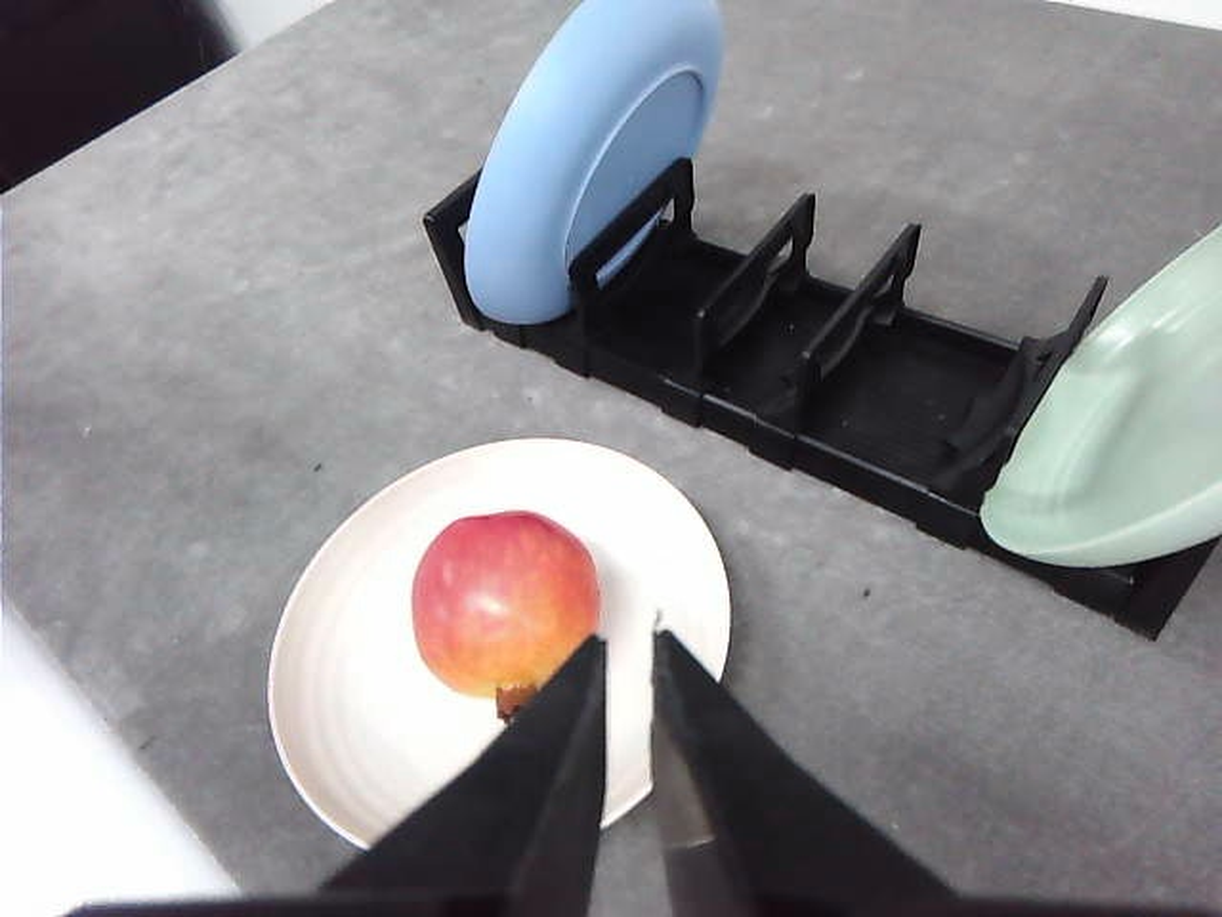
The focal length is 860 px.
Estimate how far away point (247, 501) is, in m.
0.476
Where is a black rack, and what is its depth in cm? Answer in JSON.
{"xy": [846, 386], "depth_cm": 45.5}
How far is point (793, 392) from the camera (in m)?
0.420
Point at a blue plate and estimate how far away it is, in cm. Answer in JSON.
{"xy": [613, 104], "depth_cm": 38.1}
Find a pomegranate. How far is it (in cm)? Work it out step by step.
Position in the image: (506, 581)
Endpoints: (432, 671), (565, 529)
Size in the image = √((565 - 432)² + (671 - 529)²) = 195 px
Physical size ≈ 7.7 cm
Distance = focal length × physical size / size in the image = 860 × 7.7 / 195 = 34.0 cm
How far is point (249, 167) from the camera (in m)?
0.694
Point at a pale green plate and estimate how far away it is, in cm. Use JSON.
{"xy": [1110, 478], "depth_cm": 36.3}
